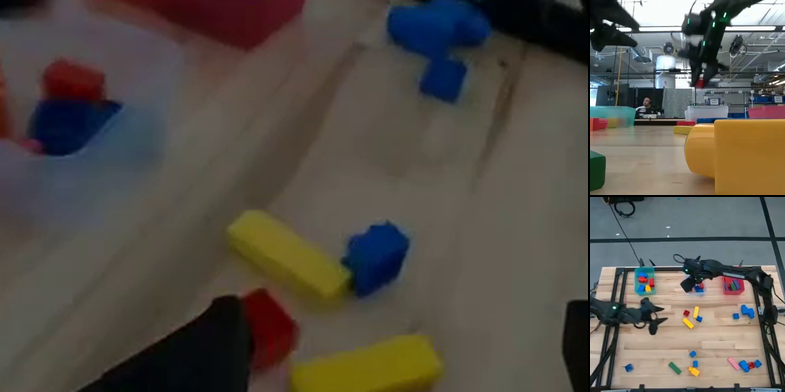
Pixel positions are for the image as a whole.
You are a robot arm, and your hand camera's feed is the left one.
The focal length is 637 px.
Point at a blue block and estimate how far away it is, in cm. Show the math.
Pixel: (375, 253)
Edges: (350, 271), (408, 241)
Apparent size = sqrt((408 - 350)^2 + (271 - 241)^2) = 65 px
Real size ≈ 3.6 cm
Distance from the camera = focal length * real size / apparent size = 637 * 3.6 / 65 = 35.3 cm
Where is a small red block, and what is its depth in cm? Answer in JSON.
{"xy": [267, 330], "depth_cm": 31.0}
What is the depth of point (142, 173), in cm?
39.5
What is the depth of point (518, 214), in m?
0.444
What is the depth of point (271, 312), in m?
0.317
